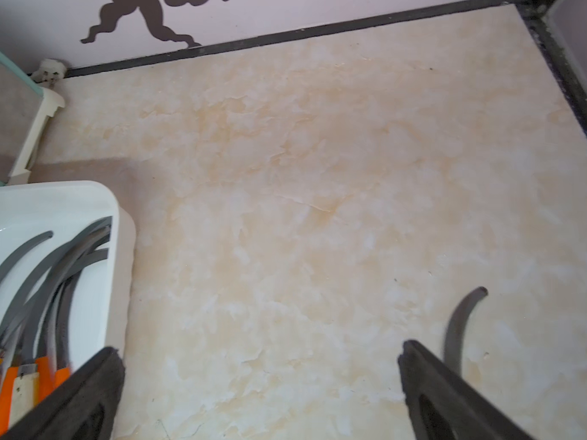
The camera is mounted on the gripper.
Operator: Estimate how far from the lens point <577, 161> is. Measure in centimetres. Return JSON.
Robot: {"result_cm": 39.1}
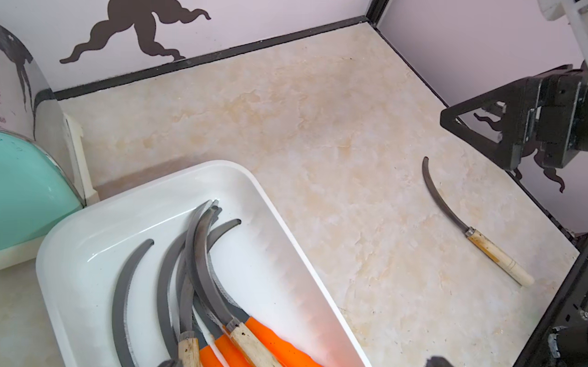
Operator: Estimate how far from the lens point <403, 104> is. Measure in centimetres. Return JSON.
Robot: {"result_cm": 70.4}
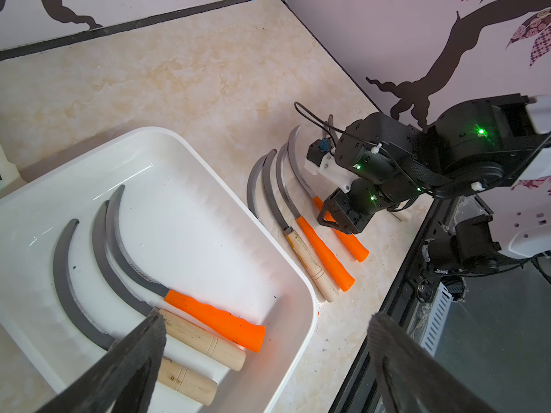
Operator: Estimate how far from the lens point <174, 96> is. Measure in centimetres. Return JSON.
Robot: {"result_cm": 42.1}
